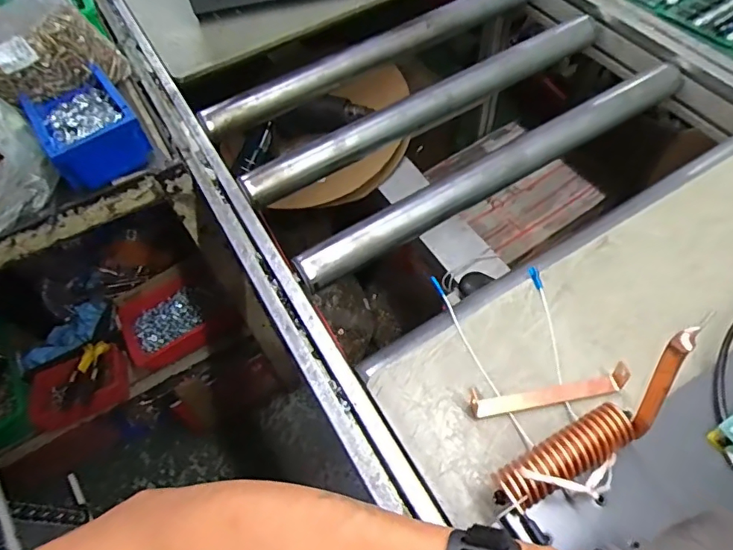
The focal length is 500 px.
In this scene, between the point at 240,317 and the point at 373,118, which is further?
the point at 240,317

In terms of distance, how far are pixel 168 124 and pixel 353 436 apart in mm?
495

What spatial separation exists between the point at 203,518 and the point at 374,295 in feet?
3.156

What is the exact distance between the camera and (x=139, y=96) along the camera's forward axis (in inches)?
27.32

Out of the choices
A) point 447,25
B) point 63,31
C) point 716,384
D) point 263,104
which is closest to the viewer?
point 716,384

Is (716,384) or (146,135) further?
(146,135)

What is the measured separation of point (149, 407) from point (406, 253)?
26.36 inches

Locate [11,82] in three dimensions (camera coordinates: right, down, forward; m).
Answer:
(-0.415, -0.225, 0.572)

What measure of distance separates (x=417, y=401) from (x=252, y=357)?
63.5 cm

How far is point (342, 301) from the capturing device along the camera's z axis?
1210mm

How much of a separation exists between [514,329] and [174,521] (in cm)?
33.8

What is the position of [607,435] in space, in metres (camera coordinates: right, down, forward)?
(0.182, 0.121, 0.383)

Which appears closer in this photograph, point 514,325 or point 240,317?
point 514,325

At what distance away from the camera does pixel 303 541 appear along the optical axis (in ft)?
0.874

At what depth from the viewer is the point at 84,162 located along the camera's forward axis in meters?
0.548

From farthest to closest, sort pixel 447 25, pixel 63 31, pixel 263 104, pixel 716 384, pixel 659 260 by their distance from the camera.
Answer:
pixel 447 25
pixel 263 104
pixel 63 31
pixel 659 260
pixel 716 384

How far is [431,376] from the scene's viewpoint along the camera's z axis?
466mm

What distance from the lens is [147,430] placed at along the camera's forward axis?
113.0 cm

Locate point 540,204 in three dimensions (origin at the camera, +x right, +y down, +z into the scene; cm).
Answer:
(38.9, -15.9, 111.7)

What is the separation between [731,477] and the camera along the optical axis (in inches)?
15.04

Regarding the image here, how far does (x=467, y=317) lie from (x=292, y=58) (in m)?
0.768

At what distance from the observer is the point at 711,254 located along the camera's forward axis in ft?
1.698

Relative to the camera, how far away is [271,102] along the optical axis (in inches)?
28.24
